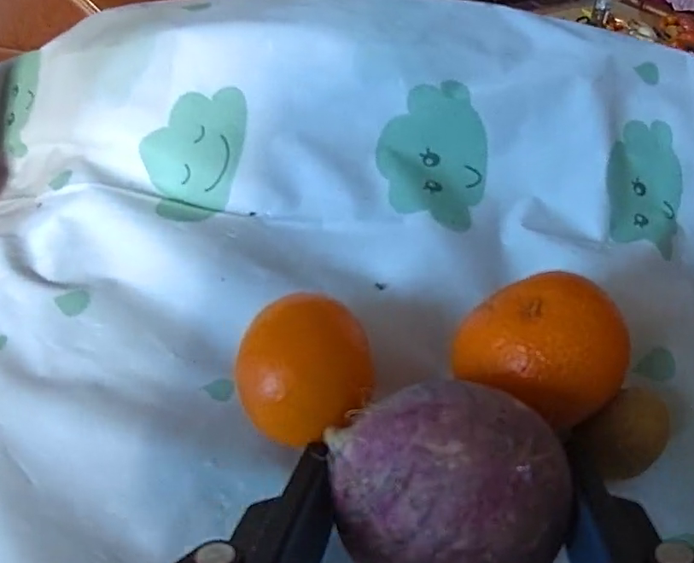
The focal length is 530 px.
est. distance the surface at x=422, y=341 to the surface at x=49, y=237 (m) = 0.15
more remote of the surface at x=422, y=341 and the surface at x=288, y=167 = surface at x=288, y=167
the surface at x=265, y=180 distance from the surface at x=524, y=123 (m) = 0.10
